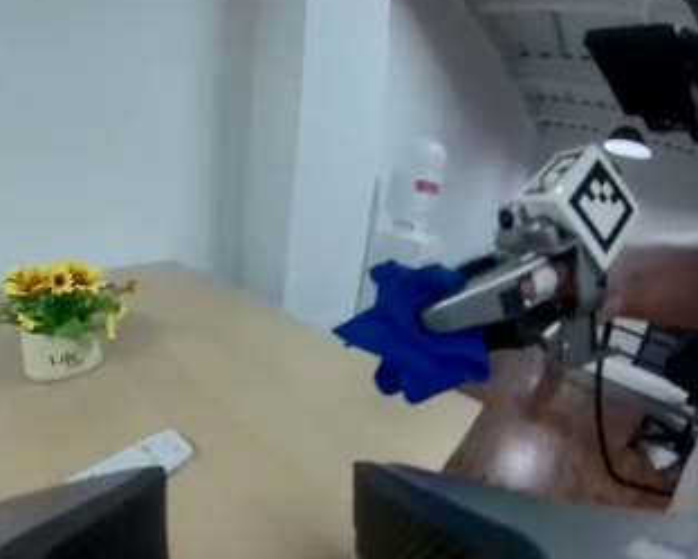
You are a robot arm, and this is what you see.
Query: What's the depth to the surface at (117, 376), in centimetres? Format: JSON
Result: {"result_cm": 38.6}
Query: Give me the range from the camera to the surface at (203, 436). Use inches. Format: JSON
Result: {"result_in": 13.1}
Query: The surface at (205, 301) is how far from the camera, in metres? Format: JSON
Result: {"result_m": 0.706}
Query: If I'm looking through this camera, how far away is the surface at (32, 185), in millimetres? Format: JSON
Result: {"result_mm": 567}
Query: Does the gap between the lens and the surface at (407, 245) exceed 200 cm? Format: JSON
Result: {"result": false}
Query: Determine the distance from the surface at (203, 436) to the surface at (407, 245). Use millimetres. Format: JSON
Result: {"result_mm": 1378}
